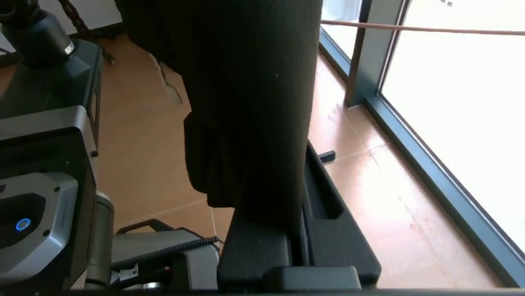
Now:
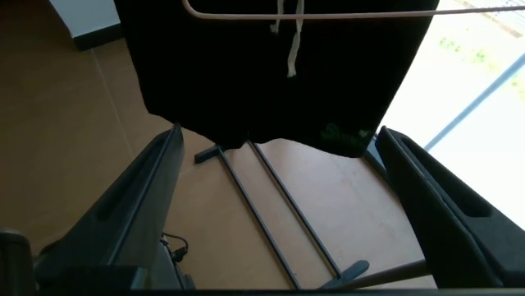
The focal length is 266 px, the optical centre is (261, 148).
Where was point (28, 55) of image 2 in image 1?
[140, 73]
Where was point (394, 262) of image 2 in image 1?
out of view
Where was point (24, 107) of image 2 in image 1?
[128, 113]
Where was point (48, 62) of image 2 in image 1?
[153, 79]
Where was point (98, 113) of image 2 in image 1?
[182, 125]
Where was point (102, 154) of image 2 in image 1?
[178, 160]
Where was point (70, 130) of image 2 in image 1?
[158, 136]
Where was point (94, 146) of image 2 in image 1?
[174, 152]
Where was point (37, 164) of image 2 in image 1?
[128, 161]
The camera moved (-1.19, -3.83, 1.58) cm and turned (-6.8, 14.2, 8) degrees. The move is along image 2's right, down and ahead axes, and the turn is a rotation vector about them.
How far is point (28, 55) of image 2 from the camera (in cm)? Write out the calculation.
Same point in image 1: (140, 73)
Lens distortion: small
Corrected for the turn = (140, 73) rotated by (6.8, -14.2, -8) degrees = (26, 48)
Shift in y = 48 - 55 = -7 px, too small to triangulate
Estimated depth ~ 151.3 cm
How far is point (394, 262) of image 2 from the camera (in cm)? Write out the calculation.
Same point in image 1: out of view, so can't triangulate
Estimated depth ~ 103.1 cm
